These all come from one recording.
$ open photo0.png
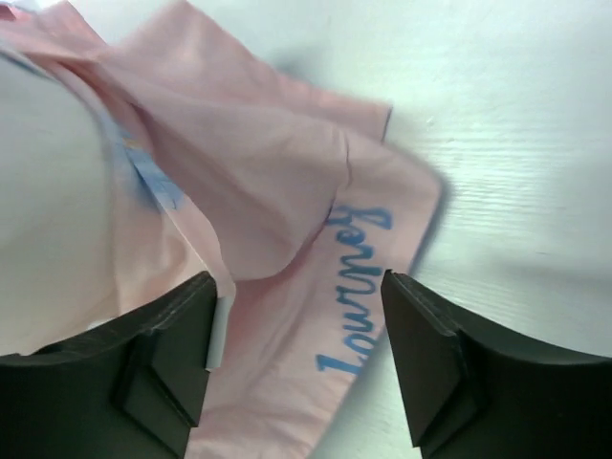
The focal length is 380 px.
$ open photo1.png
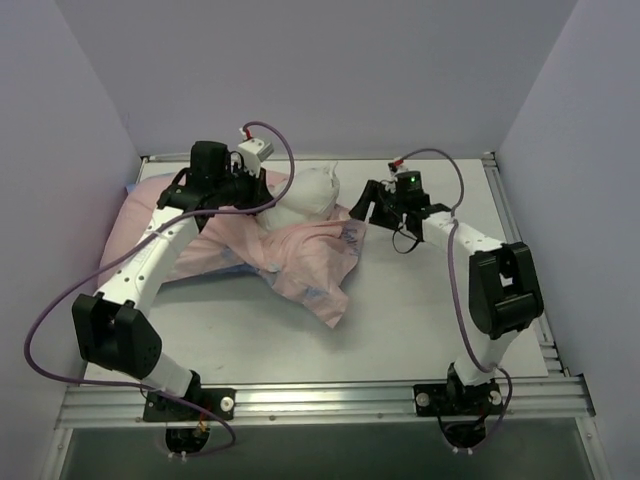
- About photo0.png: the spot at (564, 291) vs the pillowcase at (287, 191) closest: The spot at (564, 291)
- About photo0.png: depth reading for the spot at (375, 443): 24.6 cm
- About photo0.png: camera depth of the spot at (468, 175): 19.8 cm
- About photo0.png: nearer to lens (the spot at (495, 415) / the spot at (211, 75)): The spot at (495, 415)
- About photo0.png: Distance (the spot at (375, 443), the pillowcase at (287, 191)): 17.6 cm
